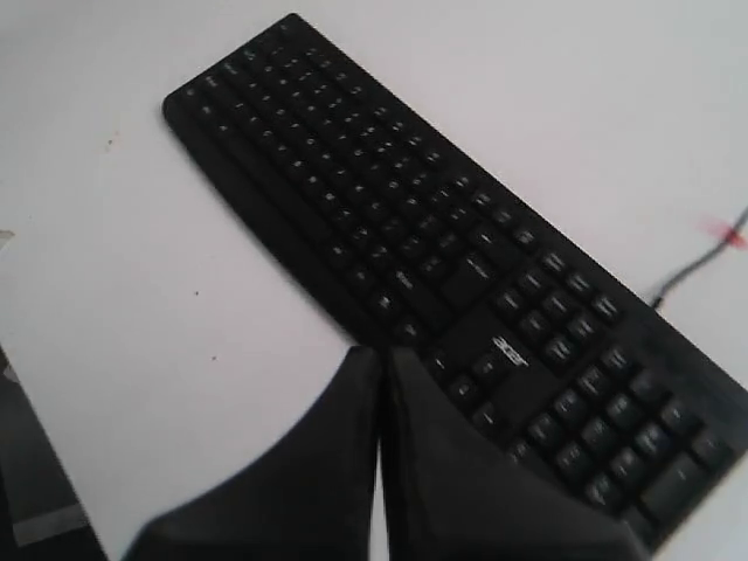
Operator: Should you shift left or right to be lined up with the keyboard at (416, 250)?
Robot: right
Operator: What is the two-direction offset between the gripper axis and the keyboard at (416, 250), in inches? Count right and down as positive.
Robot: [1.1, 2.0]
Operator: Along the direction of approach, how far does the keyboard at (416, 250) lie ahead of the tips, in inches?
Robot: 9.6
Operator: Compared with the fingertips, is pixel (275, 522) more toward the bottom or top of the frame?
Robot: bottom
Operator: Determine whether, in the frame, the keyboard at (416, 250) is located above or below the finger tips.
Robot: above
